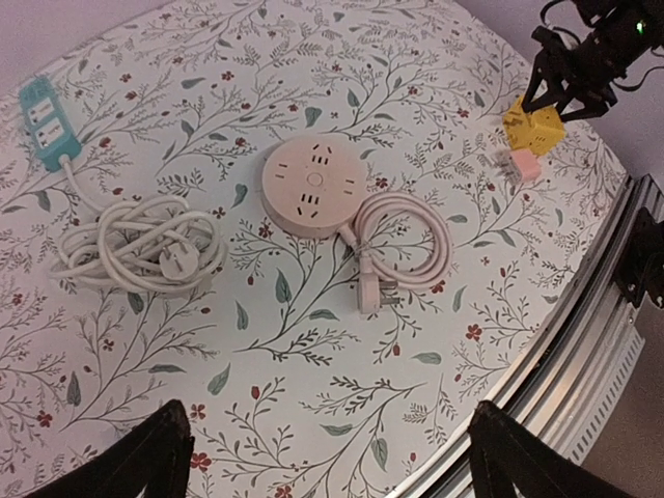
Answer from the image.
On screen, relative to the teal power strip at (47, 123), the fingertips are lower.
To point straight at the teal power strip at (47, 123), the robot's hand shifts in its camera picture up.
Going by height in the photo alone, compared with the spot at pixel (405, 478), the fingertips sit higher.
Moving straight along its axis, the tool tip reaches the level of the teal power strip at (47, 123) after 27 cm.
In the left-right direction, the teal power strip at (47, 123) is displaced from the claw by 33 cm left.
